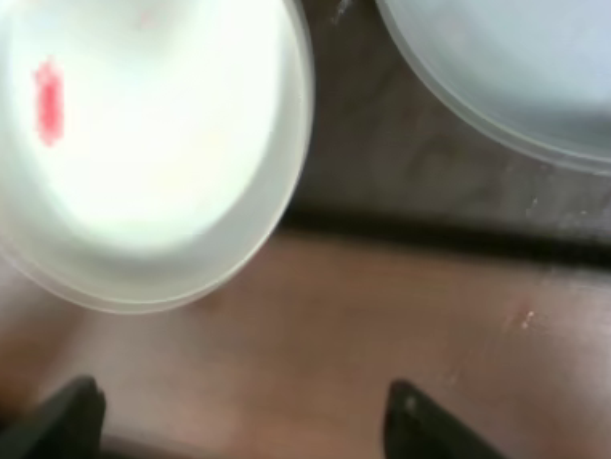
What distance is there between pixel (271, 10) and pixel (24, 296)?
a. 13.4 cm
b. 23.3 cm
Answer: b
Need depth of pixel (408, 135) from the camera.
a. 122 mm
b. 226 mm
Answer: b
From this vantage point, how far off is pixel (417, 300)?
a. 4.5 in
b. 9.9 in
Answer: b
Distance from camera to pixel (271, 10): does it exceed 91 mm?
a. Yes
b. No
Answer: a
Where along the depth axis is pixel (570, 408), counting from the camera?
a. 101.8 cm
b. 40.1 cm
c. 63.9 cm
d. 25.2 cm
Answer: d
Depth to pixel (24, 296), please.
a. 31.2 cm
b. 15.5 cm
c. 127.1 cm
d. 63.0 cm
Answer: a
